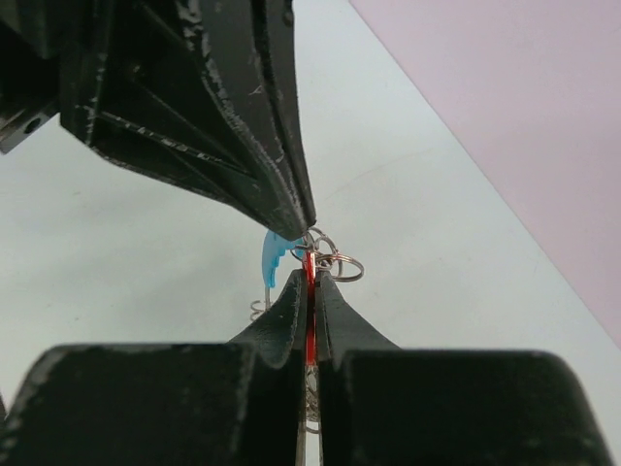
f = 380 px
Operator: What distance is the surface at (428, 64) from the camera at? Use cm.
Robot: Its depth is about 70.8 centimeters.
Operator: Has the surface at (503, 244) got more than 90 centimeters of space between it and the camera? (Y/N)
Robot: N
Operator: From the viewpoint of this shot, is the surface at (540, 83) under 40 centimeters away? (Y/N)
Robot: N
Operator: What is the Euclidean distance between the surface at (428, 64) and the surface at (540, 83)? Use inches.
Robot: Looks like 8.1 inches.
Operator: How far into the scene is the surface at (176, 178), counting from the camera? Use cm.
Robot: It's about 13.7 centimeters away.
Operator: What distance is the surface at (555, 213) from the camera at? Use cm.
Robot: It's 62.2 centimeters away.
